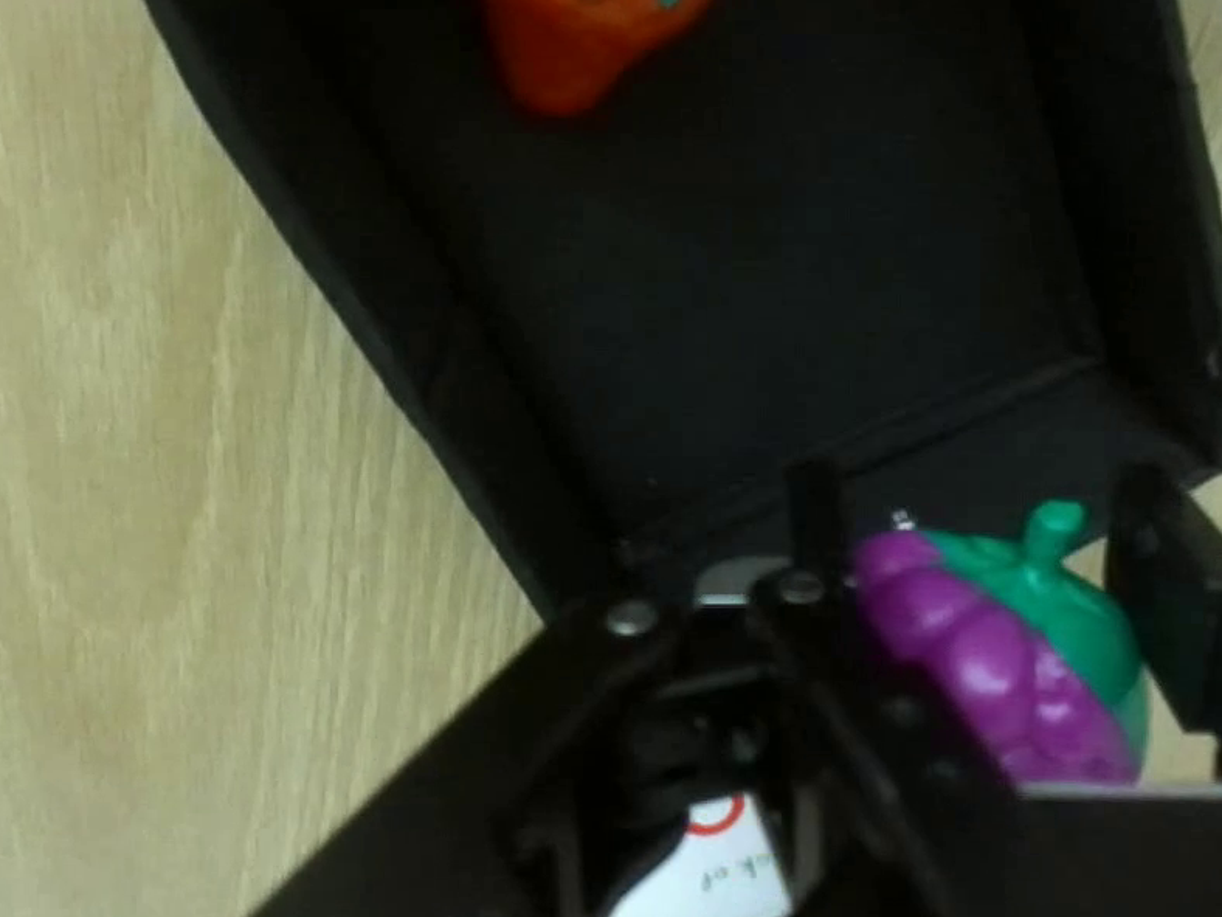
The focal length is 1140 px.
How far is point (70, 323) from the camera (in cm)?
23.0
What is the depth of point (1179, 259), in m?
0.223
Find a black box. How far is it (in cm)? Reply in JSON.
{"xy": [853, 256], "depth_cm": 25.4}
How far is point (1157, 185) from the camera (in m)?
0.216
